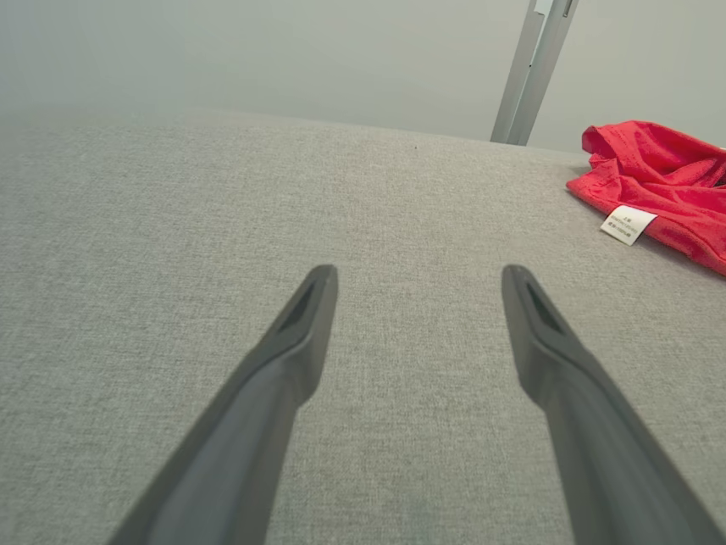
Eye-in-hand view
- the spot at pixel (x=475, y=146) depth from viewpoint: 0.424 meters
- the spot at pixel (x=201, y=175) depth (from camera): 0.310 meters
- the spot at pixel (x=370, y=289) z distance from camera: 0.236 meters
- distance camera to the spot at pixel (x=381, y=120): 0.723 meters
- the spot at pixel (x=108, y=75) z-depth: 0.684 meters
